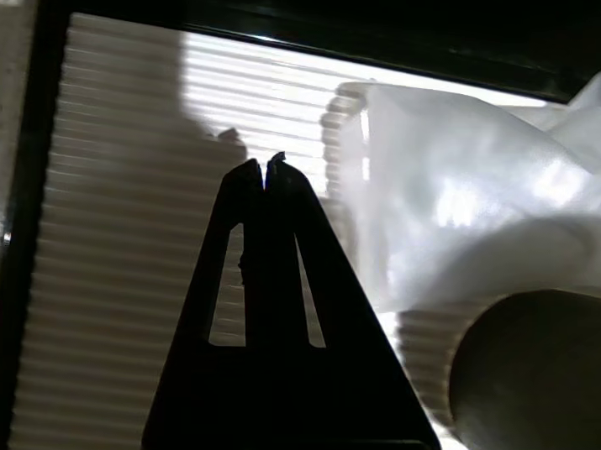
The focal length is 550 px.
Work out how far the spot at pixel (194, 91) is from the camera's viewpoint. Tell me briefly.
It's about 15.3 cm away.
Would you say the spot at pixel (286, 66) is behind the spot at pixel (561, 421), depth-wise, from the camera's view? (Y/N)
Y
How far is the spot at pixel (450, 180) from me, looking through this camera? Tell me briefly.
16.0 cm or so.
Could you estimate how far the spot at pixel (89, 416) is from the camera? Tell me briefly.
The spot at pixel (89, 416) sits about 15.3 cm away.
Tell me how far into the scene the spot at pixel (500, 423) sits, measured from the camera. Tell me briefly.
I'd say 15.6 cm.
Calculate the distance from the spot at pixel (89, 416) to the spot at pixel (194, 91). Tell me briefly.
~9.9 cm
